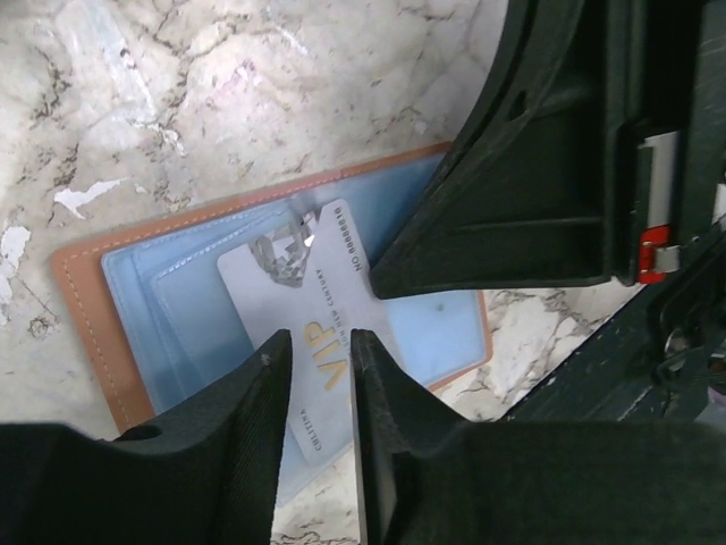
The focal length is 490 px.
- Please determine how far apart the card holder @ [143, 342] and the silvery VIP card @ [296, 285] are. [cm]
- Approximately 5.5 centimetres.
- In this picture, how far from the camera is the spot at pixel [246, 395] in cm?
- Approximately 9.1 centimetres.
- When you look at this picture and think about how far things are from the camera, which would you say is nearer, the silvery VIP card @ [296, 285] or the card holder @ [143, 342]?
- The card holder is nearer.
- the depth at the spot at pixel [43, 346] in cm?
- Roughly 13.9 centimetres.
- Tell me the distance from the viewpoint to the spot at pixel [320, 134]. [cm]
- About 18.1 centimetres from the camera.
